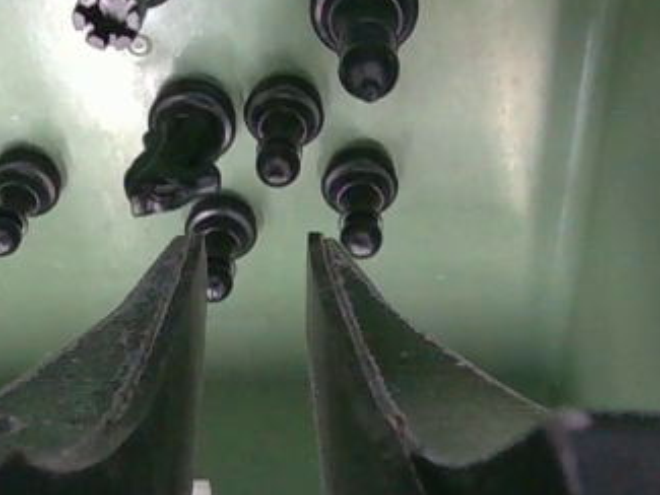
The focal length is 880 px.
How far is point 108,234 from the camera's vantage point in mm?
197

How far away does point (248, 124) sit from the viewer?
0.561 feet

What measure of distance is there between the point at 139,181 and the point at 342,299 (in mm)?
59

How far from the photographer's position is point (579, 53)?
6.54 inches

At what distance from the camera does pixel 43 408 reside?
79mm

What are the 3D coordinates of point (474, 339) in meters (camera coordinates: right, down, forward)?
(0.034, 0.021, 0.216)

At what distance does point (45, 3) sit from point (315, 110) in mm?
56

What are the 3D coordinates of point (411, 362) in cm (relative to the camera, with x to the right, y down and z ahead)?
(0.8, 1.2, 9.3)

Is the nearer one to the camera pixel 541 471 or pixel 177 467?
pixel 541 471

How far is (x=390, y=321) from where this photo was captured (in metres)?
0.106

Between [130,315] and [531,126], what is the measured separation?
0.331ft

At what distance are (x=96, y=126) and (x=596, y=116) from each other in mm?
100

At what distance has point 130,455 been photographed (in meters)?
0.068

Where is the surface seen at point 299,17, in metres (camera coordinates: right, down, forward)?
(-0.006, -0.044, 0.162)

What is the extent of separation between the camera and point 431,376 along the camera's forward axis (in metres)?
0.090

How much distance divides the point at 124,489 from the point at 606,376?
0.135m

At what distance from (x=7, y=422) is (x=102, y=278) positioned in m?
0.134

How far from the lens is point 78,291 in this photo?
20.8 centimetres

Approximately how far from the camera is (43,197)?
0.600 feet
